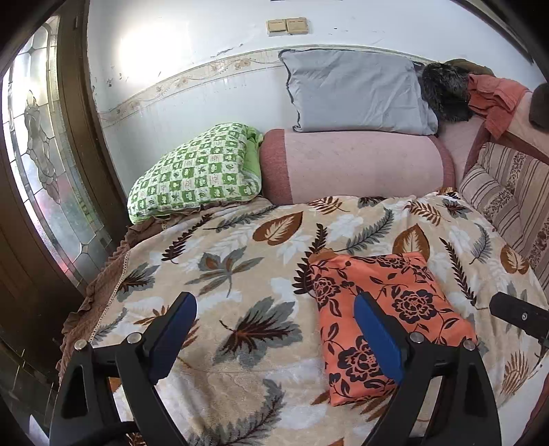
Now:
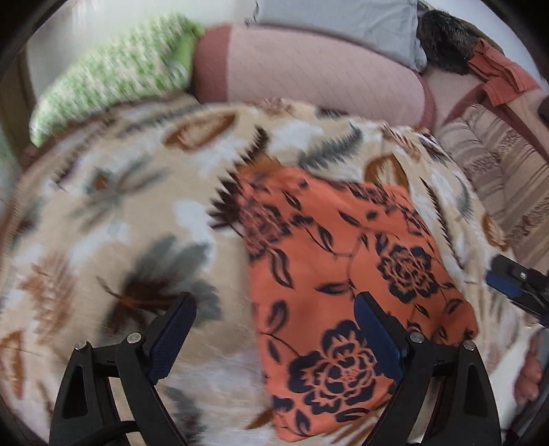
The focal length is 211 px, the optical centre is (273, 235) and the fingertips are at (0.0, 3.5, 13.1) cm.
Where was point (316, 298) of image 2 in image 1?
[353, 321]
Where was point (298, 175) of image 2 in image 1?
[345, 259]
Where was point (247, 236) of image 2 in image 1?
[316, 296]
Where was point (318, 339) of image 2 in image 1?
[354, 341]
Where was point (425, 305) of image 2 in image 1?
[426, 324]
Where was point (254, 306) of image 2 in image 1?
[321, 330]
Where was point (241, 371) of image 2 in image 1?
[312, 368]
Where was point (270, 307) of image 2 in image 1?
[329, 327]
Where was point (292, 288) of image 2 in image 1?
[340, 316]
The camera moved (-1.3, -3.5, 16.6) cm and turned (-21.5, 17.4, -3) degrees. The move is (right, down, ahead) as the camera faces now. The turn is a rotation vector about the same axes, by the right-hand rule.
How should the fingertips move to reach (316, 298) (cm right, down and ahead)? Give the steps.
Match in image 1: (353, 321)
Lens distortion: too large to triangulate
Estimated depth ≈ 15.7 cm
Right of the camera ≈ 3.4 cm
Down from the camera ≈ 4.9 cm
From the fingertips = (right, down, depth) - fingertips = (3.4, 4.9, 15.7) - (0.0, 3.5, 13.1) = (3.4, 1.4, 2.6) cm
Between the fingers? no
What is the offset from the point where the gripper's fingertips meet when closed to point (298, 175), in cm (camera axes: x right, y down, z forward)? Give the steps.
Match in image 1: (345, 259)
Lens distortion: too large to triangulate
Estimated depth ≈ 23.9 cm
Right of the camera ≈ 2.9 cm
Down from the camera ≈ -7.0 cm
From the fingertips = (right, down, depth) - fingertips = (2.9, -7.0, 23.9) - (0.0, 3.5, 13.1) = (2.9, -10.5, 10.8) cm
Between the fingers? no
